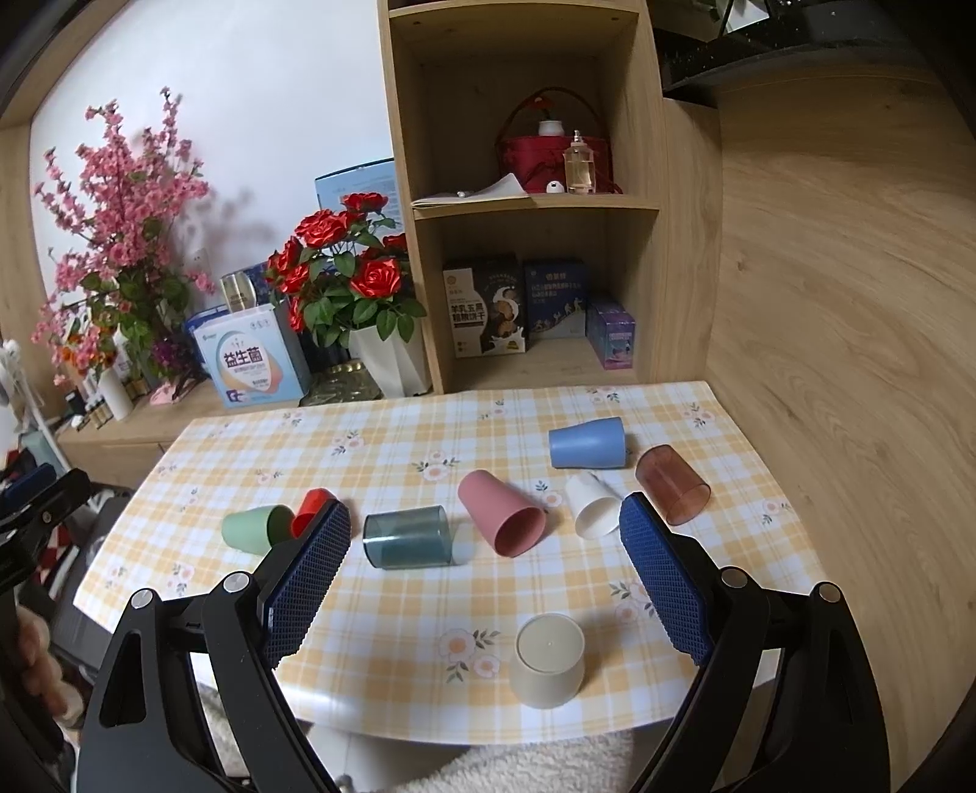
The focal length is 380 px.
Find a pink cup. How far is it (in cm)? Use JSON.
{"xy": [502, 514], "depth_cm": 39.5}
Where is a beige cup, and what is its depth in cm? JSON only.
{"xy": [547, 658], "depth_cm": 22.7}
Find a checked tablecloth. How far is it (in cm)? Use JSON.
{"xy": [390, 635], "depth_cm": 34.6}
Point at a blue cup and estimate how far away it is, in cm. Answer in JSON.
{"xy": [587, 443], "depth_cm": 50.0}
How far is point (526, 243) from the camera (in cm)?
89.1
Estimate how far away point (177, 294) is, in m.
0.902
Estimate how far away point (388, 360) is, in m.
0.711
